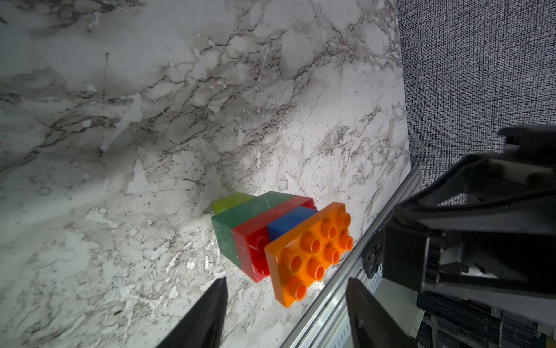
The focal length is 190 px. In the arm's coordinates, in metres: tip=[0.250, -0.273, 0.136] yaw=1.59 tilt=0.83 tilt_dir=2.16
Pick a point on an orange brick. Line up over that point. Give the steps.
Orange brick: at (310, 255)
Where the gripper would land: (273, 280)
Offset right in the image ≈ 0.021 m
Offset up in the image ≈ 0.008 m
Image right, in the arm's axes = (cos(yaw), sin(yaw)) = (cos(1.59), sin(1.59)) = (-0.019, 1.000)
Image up, in the arm's axes = (-sin(yaw), cos(yaw)) = (-1.000, -0.019)
Move = offset right * image right + offset up * image up = 0.021 * (-0.019, 1.000) + 0.008 * (-1.000, -0.019) = (-0.008, 0.021) m
New position = tip + move = (0.250, -0.273) + (-0.008, 0.021) = (0.242, -0.252) m
Distance to move = sqrt((-0.008)^2 + 0.021^2) = 0.022 m
Lined up before the move (within 0.02 m)? 0.022 >= 0.02, so no
